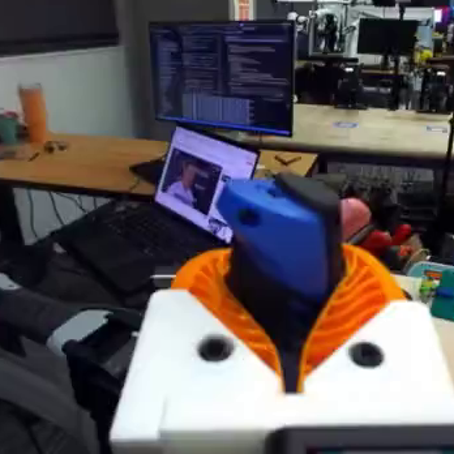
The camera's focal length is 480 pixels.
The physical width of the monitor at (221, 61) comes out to 0.34 m.
